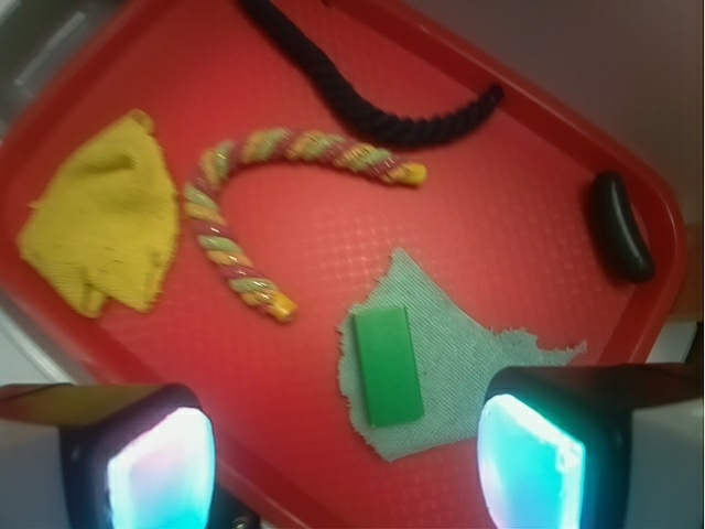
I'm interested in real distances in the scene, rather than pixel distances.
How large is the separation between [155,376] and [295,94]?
0.201 meters

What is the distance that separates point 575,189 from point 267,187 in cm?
20.2

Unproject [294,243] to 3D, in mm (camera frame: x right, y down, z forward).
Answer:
(-25, -16, 223)

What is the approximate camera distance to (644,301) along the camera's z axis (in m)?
0.210

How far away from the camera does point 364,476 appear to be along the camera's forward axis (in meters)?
0.199

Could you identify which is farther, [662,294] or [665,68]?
[665,68]

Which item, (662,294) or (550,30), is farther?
(550,30)

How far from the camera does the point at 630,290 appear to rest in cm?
21.9

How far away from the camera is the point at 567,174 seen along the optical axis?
0.768 ft

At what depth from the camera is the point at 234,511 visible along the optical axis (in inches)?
7.16

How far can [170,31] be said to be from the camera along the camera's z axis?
254 mm

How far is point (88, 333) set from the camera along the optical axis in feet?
0.679

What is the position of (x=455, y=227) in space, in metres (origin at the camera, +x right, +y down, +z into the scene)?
(0.075, -0.026, 0.226)

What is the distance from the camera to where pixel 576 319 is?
21.5cm

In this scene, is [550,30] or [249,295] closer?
[249,295]

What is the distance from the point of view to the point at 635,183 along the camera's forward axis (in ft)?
0.734

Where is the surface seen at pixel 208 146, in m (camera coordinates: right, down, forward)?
(-0.083, -0.081, 0.236)

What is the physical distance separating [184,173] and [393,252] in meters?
0.143

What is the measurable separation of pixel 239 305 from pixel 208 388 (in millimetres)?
51

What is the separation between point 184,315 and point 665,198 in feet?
1.035

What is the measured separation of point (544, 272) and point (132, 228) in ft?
0.833
